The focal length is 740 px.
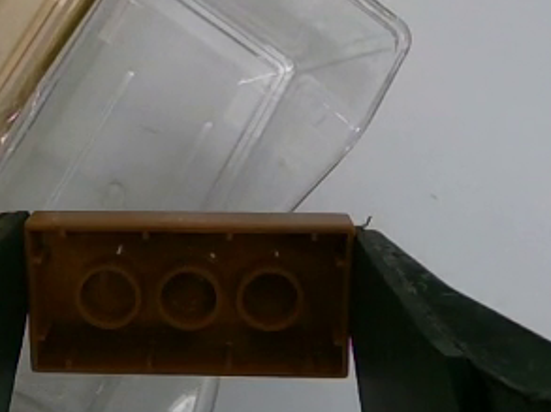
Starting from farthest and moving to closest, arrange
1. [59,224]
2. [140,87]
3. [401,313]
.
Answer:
[140,87], [59,224], [401,313]

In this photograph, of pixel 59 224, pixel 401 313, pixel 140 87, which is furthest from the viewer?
pixel 140 87

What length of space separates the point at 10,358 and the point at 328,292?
0.058 meters

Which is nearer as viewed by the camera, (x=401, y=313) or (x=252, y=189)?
(x=401, y=313)

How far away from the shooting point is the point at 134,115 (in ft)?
0.804

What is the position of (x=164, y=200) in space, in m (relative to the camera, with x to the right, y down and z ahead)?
(-0.038, -0.002, 0.251)

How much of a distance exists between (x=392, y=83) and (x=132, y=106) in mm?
103

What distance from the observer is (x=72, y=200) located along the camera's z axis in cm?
23.8

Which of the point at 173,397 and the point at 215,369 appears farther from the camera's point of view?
the point at 173,397

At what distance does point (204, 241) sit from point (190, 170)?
5.02 inches

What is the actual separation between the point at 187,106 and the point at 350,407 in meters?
0.128

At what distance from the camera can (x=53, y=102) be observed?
0.768 feet

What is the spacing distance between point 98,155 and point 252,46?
0.222ft

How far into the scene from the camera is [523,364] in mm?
82

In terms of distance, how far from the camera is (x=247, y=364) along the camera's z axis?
13.6cm

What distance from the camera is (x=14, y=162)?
230 mm

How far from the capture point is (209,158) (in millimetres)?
257

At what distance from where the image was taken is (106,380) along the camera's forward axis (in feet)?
0.806

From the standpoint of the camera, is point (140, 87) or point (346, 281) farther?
point (140, 87)

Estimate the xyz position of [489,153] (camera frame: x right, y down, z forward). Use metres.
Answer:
(0.087, -0.022, 0.307)

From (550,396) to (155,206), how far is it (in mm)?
195

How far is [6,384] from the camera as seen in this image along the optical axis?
130 millimetres

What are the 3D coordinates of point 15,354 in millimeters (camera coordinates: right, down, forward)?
(-48, 27, 135)
